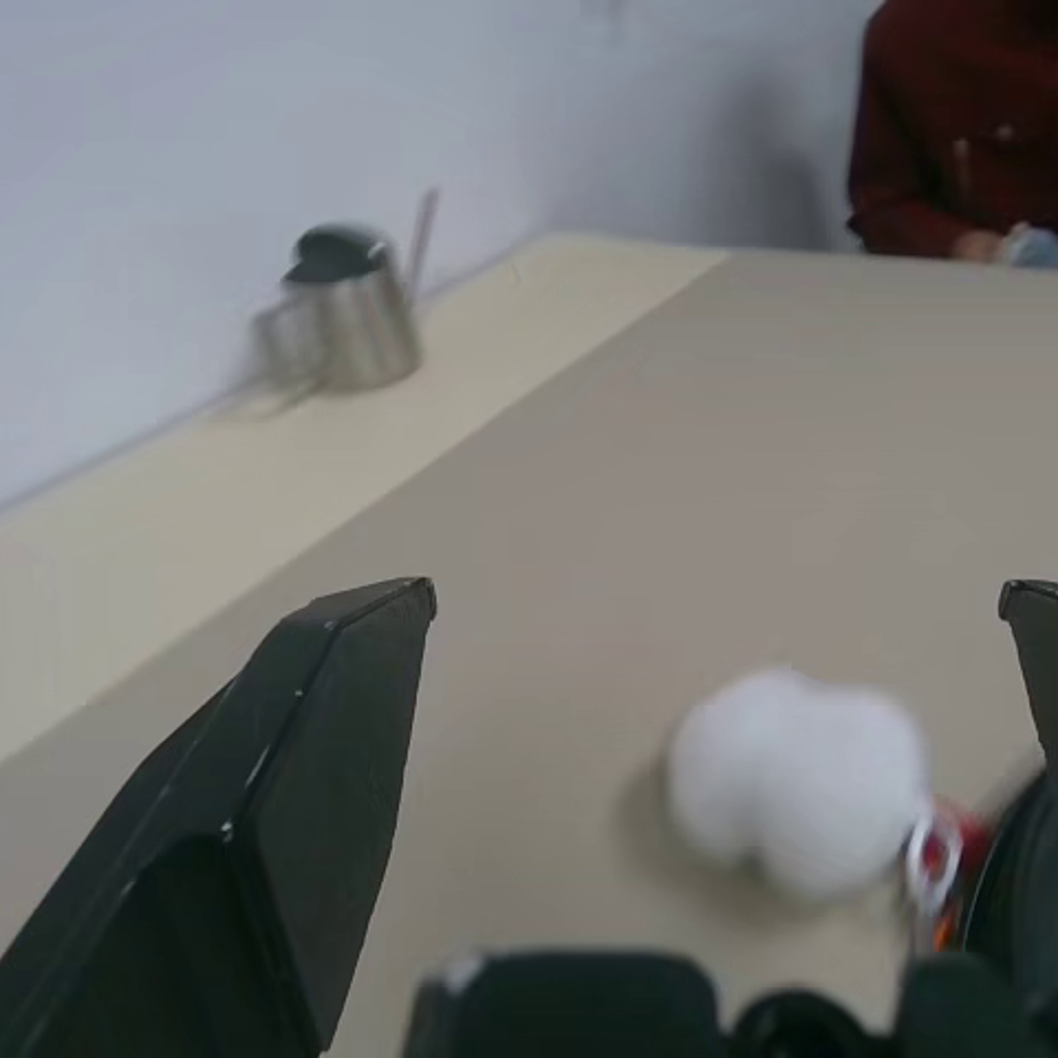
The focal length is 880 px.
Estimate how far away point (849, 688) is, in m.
0.29
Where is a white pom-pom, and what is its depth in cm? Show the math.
Location: (799, 776)
Edge pixels: (684, 723), (910, 829)
Span in the image = √((910 - 684)² + (829 - 723)²) = 250 px
True span ≈ 6.6 cm
Depth = focal length · true span / span in the image = 880 · 6.6 / 250 = 23.2 cm
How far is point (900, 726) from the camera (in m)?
0.23
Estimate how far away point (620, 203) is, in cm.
82.4
